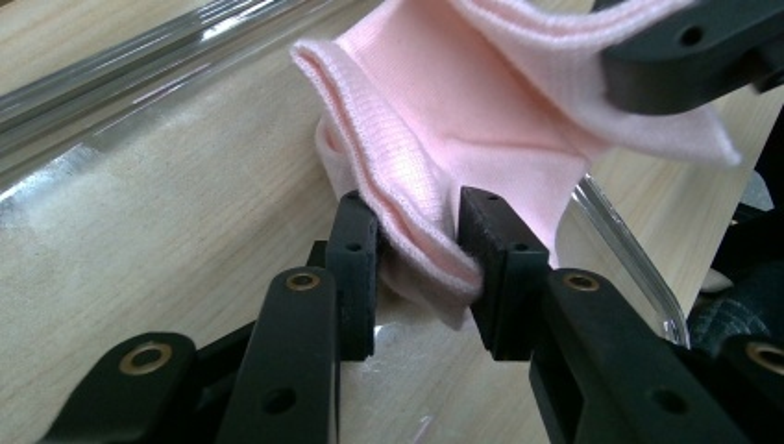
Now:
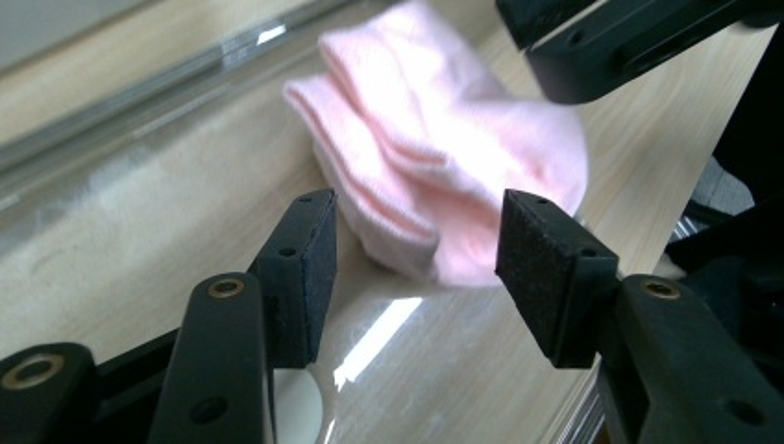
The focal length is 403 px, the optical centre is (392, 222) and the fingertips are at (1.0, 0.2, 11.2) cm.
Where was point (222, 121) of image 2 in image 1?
[195, 111]
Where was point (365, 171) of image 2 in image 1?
[390, 176]
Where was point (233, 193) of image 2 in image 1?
[211, 204]
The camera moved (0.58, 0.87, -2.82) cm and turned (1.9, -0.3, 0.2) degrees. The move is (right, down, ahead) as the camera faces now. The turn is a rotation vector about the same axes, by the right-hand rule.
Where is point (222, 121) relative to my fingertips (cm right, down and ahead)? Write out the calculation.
Same point in image 1: (195, 111)
Lens distortion: small
With the camera's turn undone = (195, 111) rotated by (-1.9, 0.3, -0.2) degrees = (199, 126)
Disparity in x = 199 - 222 = -23 px
Pixels from centre = 199 - 392 = -193 px
Depth = (focal length * move right - pixels from centre * move ahead) / disparity = (403 * 0.58 - (-193) * (-2.82)) / (-23) = (233.74 - 544.26) / (-23) = -310.52 / (-23) = 13.5 cm
Right of the camera = (x - centre x) * depth / focal length = (222 - 392) * 13.5 / 403 = -5.7 cm
Down from the camera = (y - centre y) * depth / focal length = (121 - 222) * 13.5 / 403 = -3.4 cm
From the fingertips = (right, down, depth) - fingertips = (-5.7, -3.4, 13.5) - (1.0, 0.2, 11.2) = (-6.7, -3.6, 2.3) cm
Between the fingers? no
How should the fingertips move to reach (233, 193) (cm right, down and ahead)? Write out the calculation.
Same point in image 1: (211, 204)
Lens distortion: small
With the camera's turn undone = (211, 204) rotated by (-1.9, 0.3, -0.2) degrees = (214, 218)
Disparity in y = 218 - 193 = 25 px
Pixels from centre = 218 - 222 = -4 px
Depth = (focal length * move down - pixels from centre * move ahead) / disparity = (403 * 0.87 - (-4) * (-2.82)) / 25 = (350.61 - 11.28) / 25 = 339.33 / 25 = 13.6 cm
Right of the camera = (x - centre x) * depth / focal length = (233 - 392) * 13.6 / 403 = -5.4 cm
Down from the camera = (y - centre y) * depth / focal length = (193 - 222) * 13.6 / 403 = -1.0 cm
From the fingertips = (right, down, depth) - fingertips = (-5.4, -1.0, 13.6) - (1.0, 0.2, 11.2) = (-6.4, -1.2, 2.4) cm
Between the fingers? no
